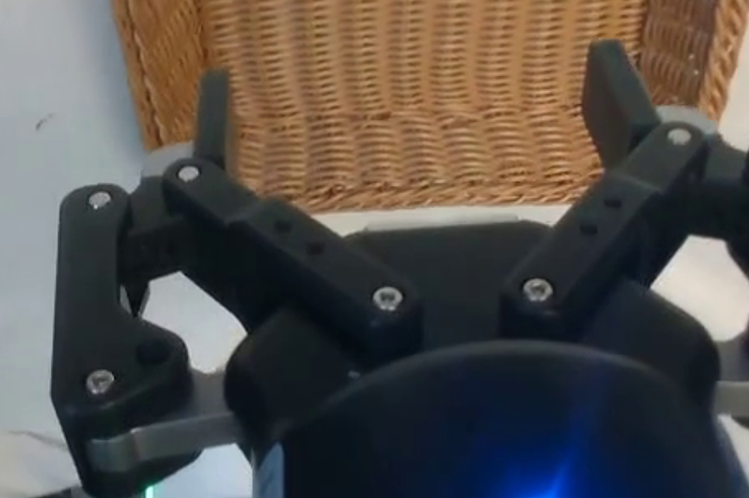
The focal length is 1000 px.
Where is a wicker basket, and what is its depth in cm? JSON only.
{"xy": [401, 23], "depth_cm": 53.6}
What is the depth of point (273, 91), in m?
0.565
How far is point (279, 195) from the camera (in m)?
0.564
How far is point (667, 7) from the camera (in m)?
0.516
